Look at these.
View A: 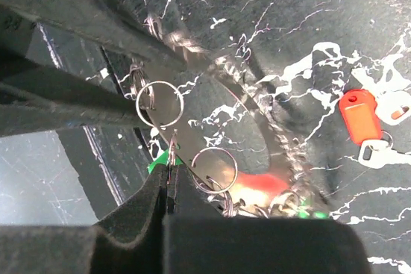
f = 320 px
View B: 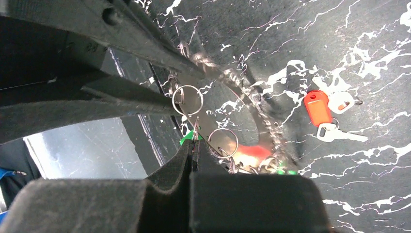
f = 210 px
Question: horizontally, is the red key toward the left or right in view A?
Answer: right

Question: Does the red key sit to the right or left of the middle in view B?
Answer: right

